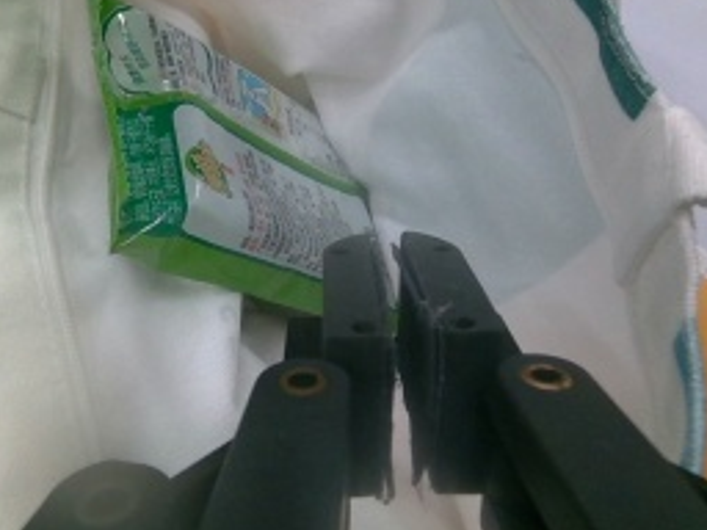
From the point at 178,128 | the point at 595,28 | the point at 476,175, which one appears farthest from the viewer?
the point at 476,175

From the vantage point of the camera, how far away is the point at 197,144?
0.576ft

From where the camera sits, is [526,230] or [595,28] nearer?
[595,28]

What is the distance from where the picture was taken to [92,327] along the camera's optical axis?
176 millimetres

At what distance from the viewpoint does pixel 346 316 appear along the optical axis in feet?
0.274

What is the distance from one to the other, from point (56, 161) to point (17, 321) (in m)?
0.057

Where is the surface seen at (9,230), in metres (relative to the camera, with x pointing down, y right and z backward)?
(-0.010, -0.104, -0.178)

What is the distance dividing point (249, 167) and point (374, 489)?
0.138 metres

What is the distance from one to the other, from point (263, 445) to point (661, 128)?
0.086 metres

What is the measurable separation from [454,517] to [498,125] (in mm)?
125

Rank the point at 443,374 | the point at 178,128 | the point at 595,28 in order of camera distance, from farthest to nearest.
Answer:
1. the point at 178,128
2. the point at 595,28
3. the point at 443,374

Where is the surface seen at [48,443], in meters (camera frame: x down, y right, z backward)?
(0.048, -0.082, -0.159)

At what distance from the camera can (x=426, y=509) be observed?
194 mm

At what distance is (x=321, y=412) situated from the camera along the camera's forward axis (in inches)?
2.57

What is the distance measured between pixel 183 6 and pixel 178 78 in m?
0.062

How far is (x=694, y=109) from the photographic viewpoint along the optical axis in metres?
0.312

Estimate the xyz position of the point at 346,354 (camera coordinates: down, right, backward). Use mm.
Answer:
(12, -1, -79)

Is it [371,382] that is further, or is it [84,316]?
[84,316]

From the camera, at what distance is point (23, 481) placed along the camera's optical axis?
5.83 inches

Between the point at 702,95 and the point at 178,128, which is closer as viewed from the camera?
the point at 178,128

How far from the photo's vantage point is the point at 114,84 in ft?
0.591

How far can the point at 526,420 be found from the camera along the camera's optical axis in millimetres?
64

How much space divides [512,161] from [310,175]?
7.8 centimetres
